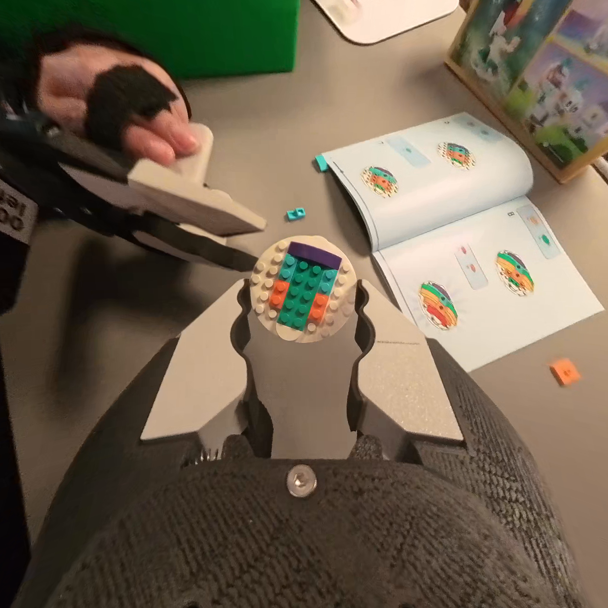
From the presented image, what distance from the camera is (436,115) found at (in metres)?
0.279

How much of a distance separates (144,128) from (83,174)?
0.149 feet

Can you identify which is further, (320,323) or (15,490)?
(15,490)

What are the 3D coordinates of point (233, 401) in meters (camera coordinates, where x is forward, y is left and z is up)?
(0.070, 0.019, -0.027)

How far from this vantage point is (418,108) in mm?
280

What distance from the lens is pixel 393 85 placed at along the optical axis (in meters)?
0.287

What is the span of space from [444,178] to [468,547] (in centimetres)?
26.5

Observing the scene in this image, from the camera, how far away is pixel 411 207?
22.7 centimetres

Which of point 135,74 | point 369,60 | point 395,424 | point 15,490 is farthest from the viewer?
point 369,60

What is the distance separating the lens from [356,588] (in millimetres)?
38

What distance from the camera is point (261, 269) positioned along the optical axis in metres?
0.148

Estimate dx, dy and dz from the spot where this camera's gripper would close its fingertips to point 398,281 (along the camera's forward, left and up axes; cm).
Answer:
(7.5, -8.5, 0.7)

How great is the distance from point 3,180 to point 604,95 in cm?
43.4

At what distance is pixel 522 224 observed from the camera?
9.61 inches

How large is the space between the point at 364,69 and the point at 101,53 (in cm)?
26.5

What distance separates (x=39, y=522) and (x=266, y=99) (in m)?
0.414

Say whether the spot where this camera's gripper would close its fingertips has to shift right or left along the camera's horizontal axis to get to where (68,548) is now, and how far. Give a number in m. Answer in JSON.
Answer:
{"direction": "left", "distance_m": 0.041}

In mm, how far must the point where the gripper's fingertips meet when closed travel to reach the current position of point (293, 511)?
119

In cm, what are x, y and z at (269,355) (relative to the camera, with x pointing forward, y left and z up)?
(21.1, 2.9, -4.2)

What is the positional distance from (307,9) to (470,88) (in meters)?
0.220

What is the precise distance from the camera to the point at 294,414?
0.657 feet

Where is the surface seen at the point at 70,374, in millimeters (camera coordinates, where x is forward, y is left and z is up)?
(203, 186, -56)

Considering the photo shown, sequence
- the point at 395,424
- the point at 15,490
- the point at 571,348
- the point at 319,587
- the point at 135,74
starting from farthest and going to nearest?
the point at 571,348, the point at 15,490, the point at 135,74, the point at 395,424, the point at 319,587

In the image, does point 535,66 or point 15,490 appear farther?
point 535,66

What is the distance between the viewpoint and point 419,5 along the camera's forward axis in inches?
12.46

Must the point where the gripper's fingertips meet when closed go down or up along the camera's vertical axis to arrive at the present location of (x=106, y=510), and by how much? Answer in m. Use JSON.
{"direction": "down", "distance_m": 0.054}

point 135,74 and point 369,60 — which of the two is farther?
point 369,60
